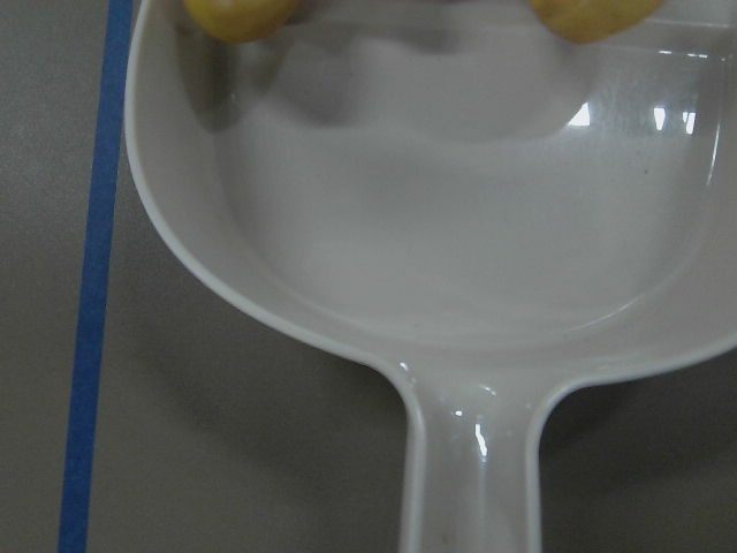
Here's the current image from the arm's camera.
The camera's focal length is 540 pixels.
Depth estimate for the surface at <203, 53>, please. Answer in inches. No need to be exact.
~8 inches
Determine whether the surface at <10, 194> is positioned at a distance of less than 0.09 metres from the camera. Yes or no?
no
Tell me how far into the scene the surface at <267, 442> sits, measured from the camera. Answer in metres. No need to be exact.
~0.19 metres
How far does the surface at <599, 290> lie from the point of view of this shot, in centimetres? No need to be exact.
~20 centimetres
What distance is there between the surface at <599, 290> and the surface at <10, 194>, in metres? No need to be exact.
~0.23 metres
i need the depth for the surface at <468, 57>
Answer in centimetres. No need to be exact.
~21 centimetres
